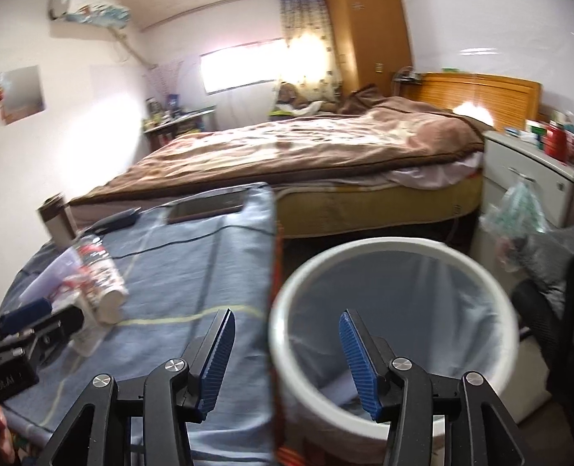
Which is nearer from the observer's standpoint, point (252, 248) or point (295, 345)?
point (295, 345)

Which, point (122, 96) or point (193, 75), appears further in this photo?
point (193, 75)

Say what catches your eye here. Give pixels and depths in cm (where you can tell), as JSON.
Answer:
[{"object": "bin", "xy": [391, 300], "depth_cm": 31.0}, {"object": "white nightstand", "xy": [533, 184]}, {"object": "bottle", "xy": [98, 279], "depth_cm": 25.2}]

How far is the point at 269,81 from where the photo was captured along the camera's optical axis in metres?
2.50

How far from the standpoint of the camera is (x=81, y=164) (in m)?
1.44

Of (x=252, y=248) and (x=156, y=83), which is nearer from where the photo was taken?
(x=252, y=248)

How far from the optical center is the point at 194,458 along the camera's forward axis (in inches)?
4.07

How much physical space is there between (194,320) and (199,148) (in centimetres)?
134.1

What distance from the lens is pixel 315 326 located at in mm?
281

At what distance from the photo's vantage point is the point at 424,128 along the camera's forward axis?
934mm

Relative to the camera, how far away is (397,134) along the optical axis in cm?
111.3

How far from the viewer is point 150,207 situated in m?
0.79

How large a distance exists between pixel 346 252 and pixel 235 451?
0.24 metres

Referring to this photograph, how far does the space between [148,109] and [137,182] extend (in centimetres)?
216.7

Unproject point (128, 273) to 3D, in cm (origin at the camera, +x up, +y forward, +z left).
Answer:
(-5.7, 33.5, 24.1)

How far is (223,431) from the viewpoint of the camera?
131 millimetres

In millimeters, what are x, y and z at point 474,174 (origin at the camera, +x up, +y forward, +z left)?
(221, 727, -665)

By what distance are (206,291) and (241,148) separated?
1.06 m
